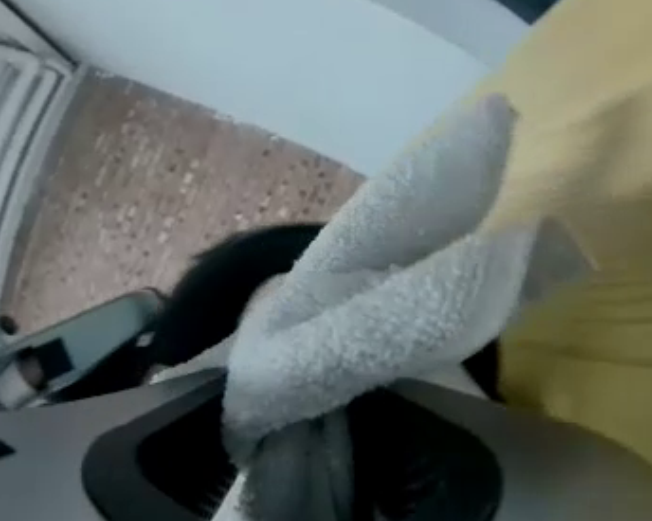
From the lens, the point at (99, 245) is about 1.40m away.
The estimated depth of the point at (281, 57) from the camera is 0.78m.
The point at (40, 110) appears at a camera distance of 1.06m.
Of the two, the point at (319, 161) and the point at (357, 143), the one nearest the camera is the point at (357, 143).
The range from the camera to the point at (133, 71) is 1.20m.
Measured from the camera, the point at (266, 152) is 1.52m away.
